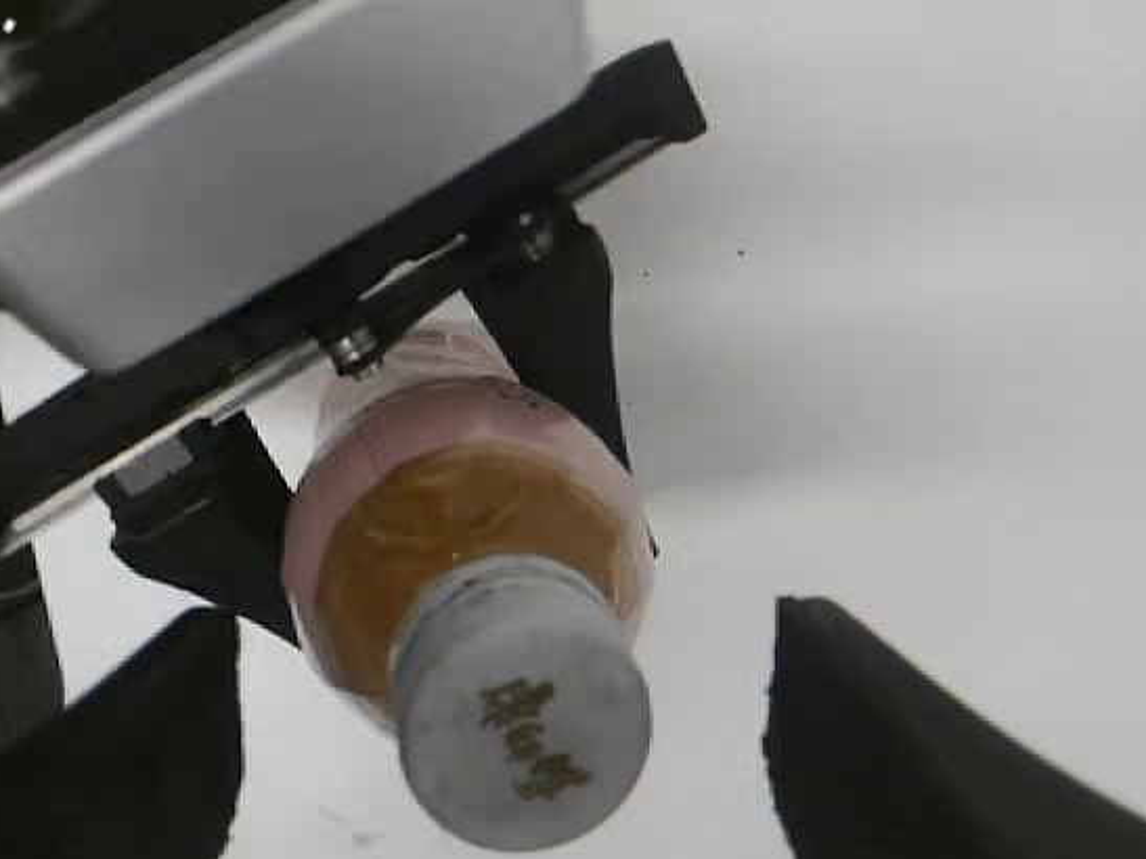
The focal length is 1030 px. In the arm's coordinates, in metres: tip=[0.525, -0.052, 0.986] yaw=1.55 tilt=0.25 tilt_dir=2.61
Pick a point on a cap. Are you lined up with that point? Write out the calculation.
Cap: at (522, 702)
Spot straight below the gripper: (514, 680)
Error right in the image ≈ 0.000 m
Error up in the image ≈ 0.001 m
Image right, in the arm's axes = (cos(yaw), sin(yaw)) = (cos(1.55), sin(1.55)) = (0.021, 1.000)
Image up, in the arm's axes = (-sin(yaw), cos(yaw)) = (-1.000, 0.021)
Move = error right · image right + error up · image up = 0.000 · (0.021, 1.000) + 0.001 · (-1.000, 0.021) = (-0.001, 0.000) m
New position = tip + move = (0.525, -0.052) + (-0.001, 0.000) = (0.524, -0.052) m
Distance to move = √((-0.001)² + 0.000²) = 0.001 m
Lined up (within 0.02 m)? 0.001 < 0.02, so yes
